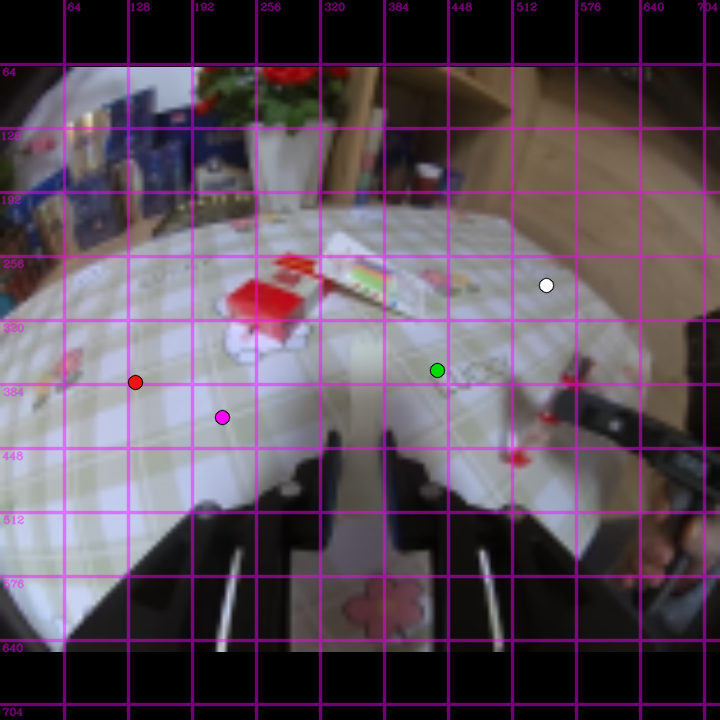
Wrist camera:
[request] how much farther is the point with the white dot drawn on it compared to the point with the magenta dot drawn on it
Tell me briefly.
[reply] 23.2 cm.
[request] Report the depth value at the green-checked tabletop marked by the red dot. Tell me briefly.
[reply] 15.8 cm from the camera.
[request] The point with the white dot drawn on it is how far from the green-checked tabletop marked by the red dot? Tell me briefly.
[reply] About 57.1 cm apart.
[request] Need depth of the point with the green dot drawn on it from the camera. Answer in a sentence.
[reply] The camera is 21.2 cm from the point with the green dot drawn on it.
